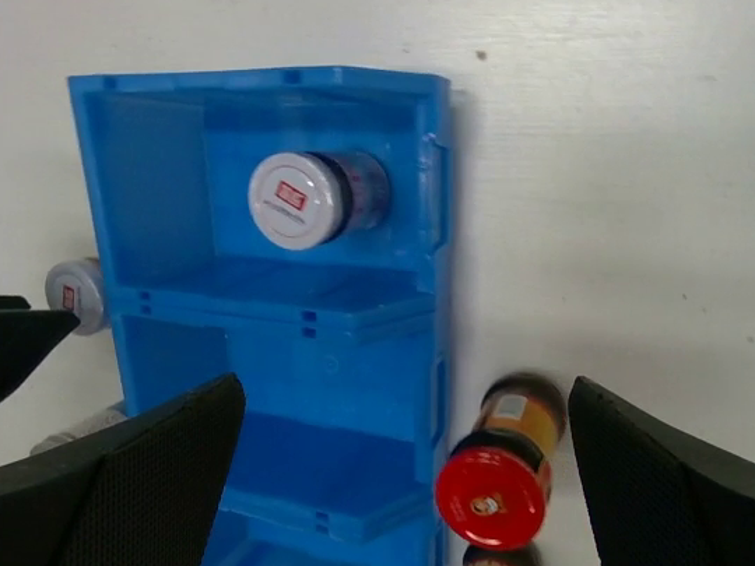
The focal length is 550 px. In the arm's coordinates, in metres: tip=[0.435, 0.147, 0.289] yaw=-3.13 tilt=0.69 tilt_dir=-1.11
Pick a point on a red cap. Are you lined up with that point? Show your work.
Red cap: at (491, 496)
Going straight down, the gripper lands at: (547, 250)
Offset right in the image ≈ -0.005 m
Offset up in the image ≈ -0.125 m
Image right, in the arm's axes = (cos(yaw), sin(yaw)) = (cos(-3.13), sin(-3.13)) = (-1.000, -0.012)
Image up, in the arm's axes = (-sin(yaw), cos(yaw)) = (0.012, -1.000)
Move = offset right × image right + offset up × image up = -0.005 × (-1.000, -0.012) + (-0.125) × (0.012, -1.000) = (0.004, 0.125) m
Target = tip + move = (0.435, 0.147) + (0.004, 0.125) = (0.439, 0.272) m
Distance to move = √(0.004² + 0.125²) = 0.125 m
Lined up (within 0.02 m)? 0.125 ≥ 0.02, so no
